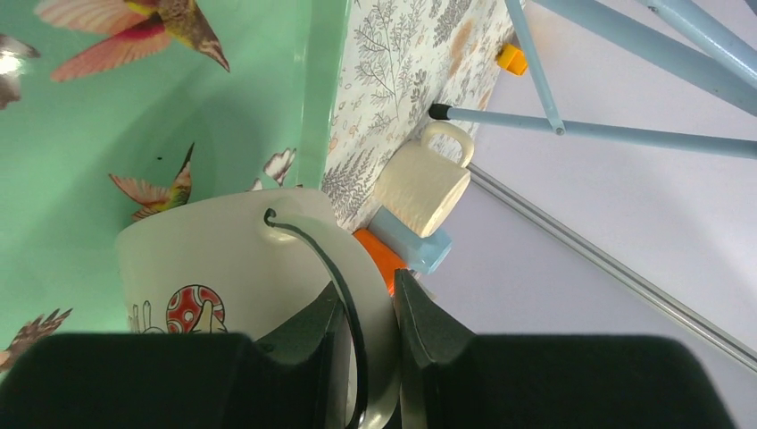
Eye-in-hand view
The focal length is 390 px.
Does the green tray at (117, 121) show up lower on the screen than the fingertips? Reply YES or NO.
NO
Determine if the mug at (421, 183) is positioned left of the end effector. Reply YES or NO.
NO
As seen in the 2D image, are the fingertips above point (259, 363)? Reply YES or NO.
YES
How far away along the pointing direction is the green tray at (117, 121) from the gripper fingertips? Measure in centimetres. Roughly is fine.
about 4 cm
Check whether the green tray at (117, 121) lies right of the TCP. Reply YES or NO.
NO
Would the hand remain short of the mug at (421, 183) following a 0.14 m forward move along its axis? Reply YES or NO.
YES
